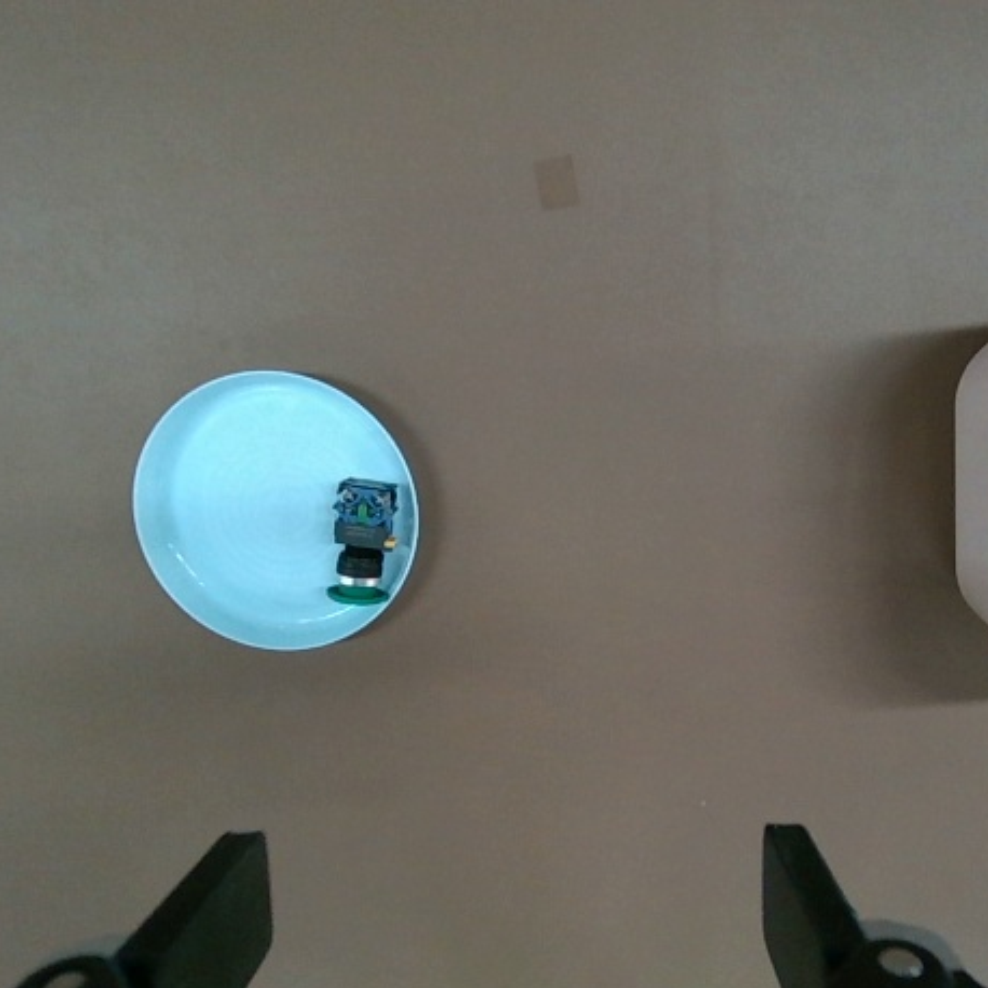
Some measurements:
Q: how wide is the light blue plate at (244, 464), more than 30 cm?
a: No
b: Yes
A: a
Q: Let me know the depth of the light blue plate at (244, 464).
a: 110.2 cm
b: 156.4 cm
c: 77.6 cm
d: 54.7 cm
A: d
